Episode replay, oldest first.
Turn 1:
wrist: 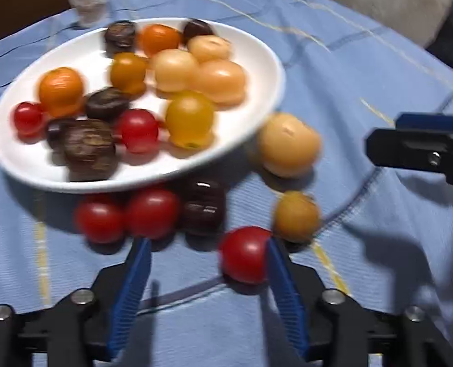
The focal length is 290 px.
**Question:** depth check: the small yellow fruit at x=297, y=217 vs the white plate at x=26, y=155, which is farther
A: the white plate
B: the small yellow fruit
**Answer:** A

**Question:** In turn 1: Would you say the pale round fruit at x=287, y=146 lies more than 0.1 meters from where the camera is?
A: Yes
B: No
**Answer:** A

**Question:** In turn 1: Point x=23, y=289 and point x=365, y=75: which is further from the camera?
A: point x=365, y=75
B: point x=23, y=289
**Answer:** A

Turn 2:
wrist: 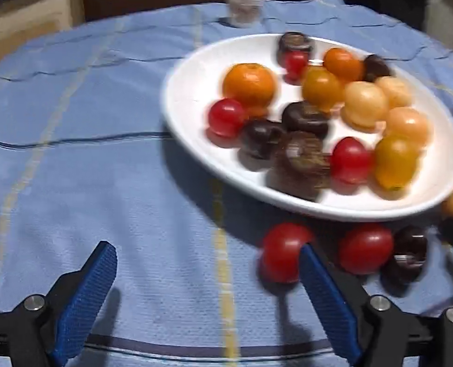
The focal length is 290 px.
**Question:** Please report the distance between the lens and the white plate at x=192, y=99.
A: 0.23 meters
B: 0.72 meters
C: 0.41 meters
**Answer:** A

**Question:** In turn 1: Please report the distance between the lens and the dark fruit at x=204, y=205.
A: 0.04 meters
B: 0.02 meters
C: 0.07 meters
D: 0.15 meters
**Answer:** D

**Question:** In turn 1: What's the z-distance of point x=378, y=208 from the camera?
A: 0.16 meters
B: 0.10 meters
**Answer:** A

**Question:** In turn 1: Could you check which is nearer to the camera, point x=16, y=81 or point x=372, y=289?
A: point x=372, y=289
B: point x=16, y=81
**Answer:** A

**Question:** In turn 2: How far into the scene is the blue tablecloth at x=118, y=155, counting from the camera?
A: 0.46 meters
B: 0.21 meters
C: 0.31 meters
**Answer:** B

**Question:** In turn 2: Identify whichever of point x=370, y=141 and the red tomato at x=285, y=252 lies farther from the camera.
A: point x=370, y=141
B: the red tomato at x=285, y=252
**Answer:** A

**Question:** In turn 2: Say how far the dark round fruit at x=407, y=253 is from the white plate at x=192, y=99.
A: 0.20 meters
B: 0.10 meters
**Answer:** A

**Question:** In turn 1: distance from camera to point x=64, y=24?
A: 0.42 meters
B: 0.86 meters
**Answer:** A

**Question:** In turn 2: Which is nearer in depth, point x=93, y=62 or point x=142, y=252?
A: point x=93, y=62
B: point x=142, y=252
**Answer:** B

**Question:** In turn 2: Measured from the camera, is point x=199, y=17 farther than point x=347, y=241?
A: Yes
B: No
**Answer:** A

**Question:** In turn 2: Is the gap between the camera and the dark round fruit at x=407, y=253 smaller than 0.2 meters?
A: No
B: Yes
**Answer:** B

